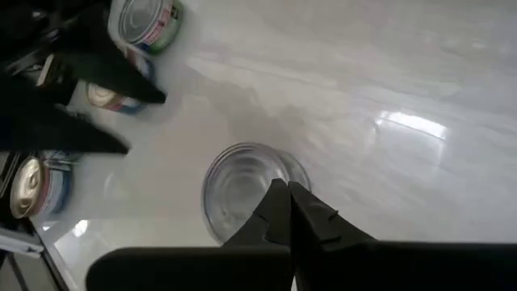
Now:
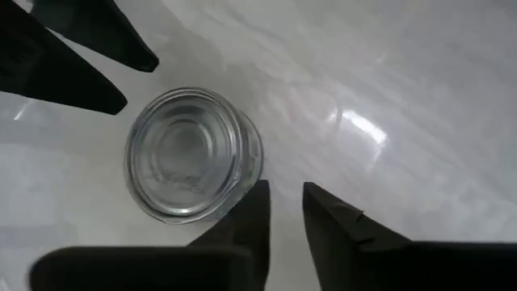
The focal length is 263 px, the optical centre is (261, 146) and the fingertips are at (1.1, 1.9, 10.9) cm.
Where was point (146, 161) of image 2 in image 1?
[219, 209]
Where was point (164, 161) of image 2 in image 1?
[232, 206]
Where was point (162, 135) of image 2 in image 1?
[227, 186]
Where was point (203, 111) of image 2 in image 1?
[254, 160]
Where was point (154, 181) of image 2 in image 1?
[228, 223]
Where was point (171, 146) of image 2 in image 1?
[236, 193]
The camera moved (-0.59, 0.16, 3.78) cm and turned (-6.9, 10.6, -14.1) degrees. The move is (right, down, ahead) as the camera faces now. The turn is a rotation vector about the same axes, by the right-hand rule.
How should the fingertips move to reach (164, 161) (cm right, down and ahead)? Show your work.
Match in image 1: (232, 206)
Lens distortion: small, but the point shifts too little to triangulate reliably
Depth by eye: about 15.1 cm
Right of the camera = (x - centre x) * depth / focal length = (164 - 261) * 15.1 / 263 = -5.6 cm
Down from the camera = (y - centre y) * depth / focal length = (161 - 146) * 15.1 / 263 = 0.9 cm
Offset = (right, down, depth) - fingertips = (-5.6, 0.9, 15.1) - (1.1, 1.9, 10.9) = (-6.7, -1.0, 4.2) cm
Between the fingers? no
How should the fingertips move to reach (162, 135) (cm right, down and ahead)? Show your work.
Match in image 1: (227, 186)
Lens distortion: small
Corrected for the turn = (227, 186) rotated by (6.9, -10.6, 14.1) degrees = (171, 139)
Shift in x = 171 - 162 = 9 px, too small to triangulate
Depth by eye: about 15.2 cm
Right of the camera = (x - centre x) * depth / focal length = (162 - 261) * 15.2 / 263 = -5.7 cm
Down from the camera = (y - centre y) * depth / focal length = (135 - 146) * 15.2 / 263 = -0.6 cm
Offset = (right, down, depth) - fingertips = (-5.7, -0.6, 15.2) - (1.1, 1.9, 10.9) = (-6.8, -2.5, 4.3) cm
Between the fingers? no
